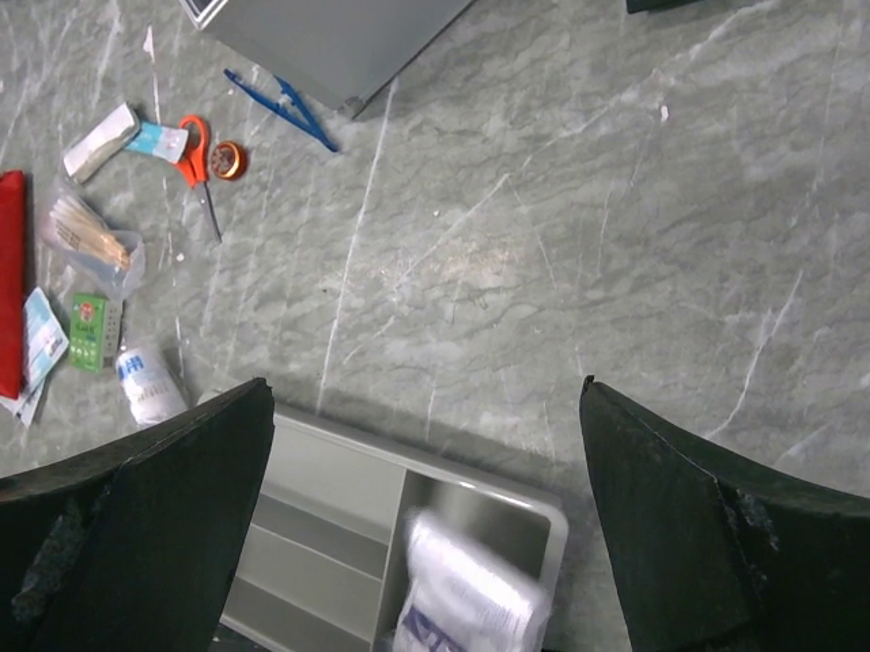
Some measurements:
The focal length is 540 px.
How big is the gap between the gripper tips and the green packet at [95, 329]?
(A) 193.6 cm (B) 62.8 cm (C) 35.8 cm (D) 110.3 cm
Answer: (C)
